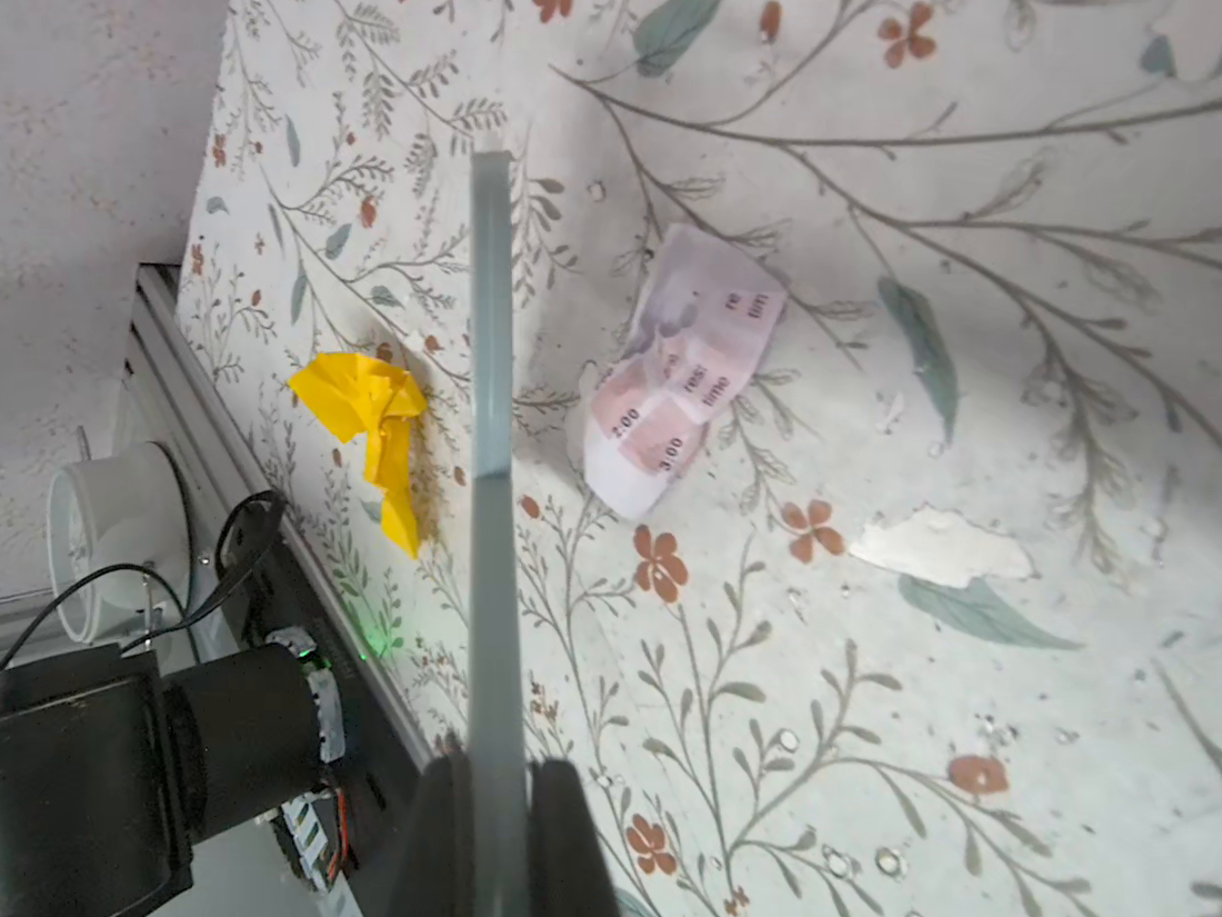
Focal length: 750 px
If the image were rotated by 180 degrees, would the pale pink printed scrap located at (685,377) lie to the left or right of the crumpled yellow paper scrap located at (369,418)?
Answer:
left
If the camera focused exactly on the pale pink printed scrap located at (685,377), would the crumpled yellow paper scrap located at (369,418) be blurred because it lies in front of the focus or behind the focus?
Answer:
behind the focus
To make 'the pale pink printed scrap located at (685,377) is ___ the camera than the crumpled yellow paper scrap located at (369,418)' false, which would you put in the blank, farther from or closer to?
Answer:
farther from
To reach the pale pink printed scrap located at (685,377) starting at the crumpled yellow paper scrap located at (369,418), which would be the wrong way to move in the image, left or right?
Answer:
left
